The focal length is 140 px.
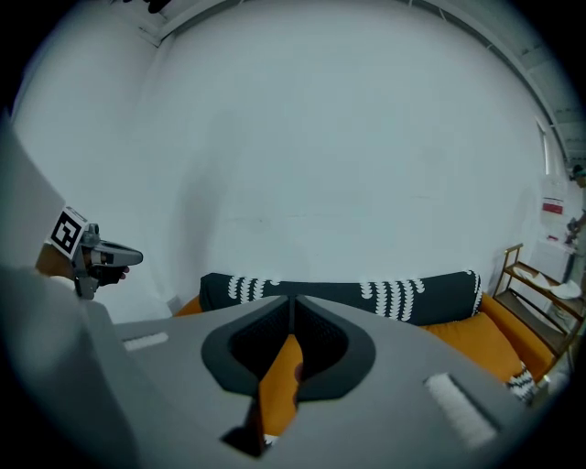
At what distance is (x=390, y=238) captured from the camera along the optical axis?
19.20 inches

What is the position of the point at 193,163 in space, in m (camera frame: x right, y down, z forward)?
(-0.478, -0.320, 0.547)

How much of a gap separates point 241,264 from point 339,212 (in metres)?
0.488

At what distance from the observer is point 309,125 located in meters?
0.444

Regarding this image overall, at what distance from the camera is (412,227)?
1.514ft

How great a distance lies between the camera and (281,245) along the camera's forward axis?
1.866ft

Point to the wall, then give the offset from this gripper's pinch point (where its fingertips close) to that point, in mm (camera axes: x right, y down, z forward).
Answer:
(347,166), offset (203, -283, 352)

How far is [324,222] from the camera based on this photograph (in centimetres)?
51.9

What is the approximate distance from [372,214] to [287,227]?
12.94 inches

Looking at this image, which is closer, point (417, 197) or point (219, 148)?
point (417, 197)

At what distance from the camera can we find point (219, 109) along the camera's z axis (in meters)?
0.469

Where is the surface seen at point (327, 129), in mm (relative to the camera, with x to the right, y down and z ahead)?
(125, -368, 437)

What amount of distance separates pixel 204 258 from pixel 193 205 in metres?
0.280

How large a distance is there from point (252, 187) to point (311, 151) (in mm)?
267

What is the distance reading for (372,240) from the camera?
1.647 feet

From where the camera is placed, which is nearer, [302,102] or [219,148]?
[302,102]

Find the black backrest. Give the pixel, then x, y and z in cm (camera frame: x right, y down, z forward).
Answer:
[347, 294], at (22.0, 26.2, 51.4)

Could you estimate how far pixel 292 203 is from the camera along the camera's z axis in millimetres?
524

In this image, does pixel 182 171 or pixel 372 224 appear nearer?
pixel 372 224
